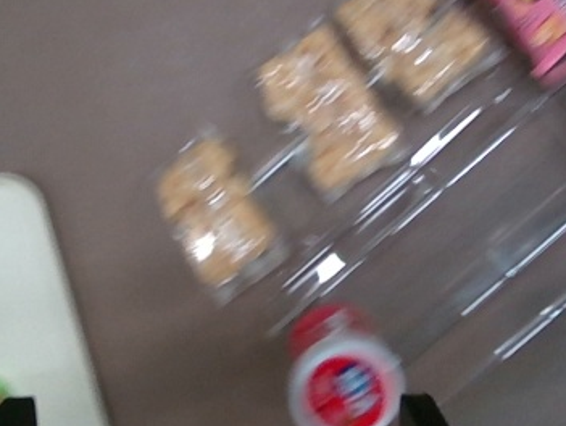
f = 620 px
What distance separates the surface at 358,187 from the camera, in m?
0.485 meters.

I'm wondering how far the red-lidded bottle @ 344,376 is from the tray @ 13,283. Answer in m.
0.299 meters.

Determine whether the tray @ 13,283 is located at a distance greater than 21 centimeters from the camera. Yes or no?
Yes.

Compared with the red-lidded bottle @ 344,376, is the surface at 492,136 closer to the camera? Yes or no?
No.

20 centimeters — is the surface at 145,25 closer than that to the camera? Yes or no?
No.

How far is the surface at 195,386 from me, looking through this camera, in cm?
50.6 centimeters.

